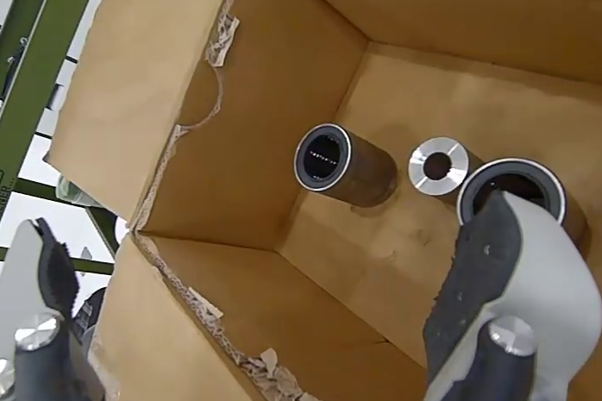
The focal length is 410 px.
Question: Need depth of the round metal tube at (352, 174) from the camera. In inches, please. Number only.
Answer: 11.2

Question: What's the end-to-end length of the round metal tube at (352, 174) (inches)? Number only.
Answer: 3.3

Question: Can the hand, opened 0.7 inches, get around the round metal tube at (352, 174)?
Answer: nope

